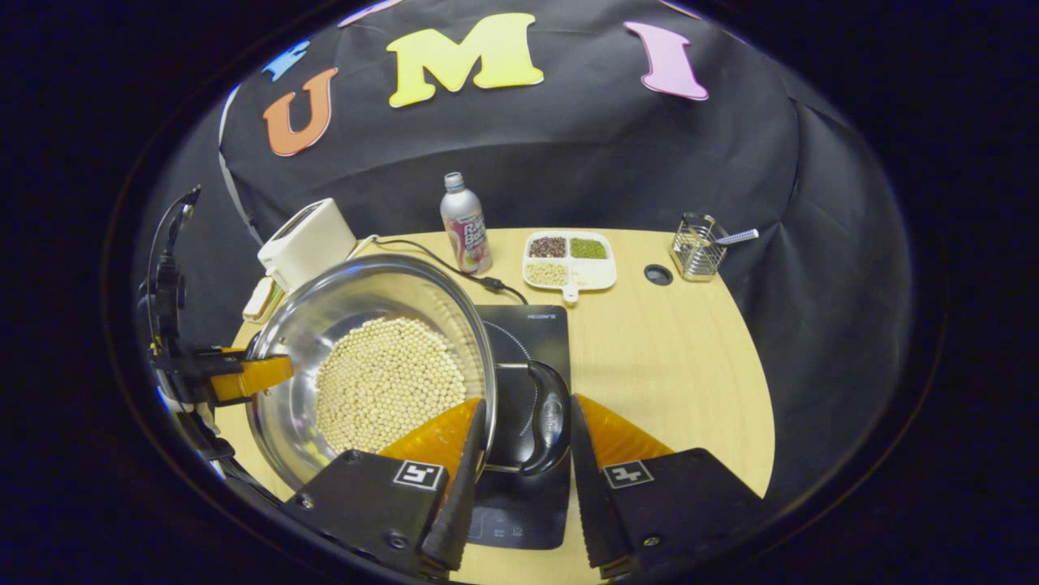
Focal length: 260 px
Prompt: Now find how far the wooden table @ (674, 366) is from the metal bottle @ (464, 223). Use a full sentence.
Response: The actual distance between the metal bottle and the wooden table is close to 0.379 meters.

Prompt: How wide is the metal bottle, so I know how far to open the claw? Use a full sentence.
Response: To grasp the metal bottle, the gripper must open about 0.063 meters.

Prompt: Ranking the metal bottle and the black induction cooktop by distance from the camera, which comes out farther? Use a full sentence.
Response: Between the metal bottle and the black induction cooktop, the object deeper in the scene is the metal bottle.

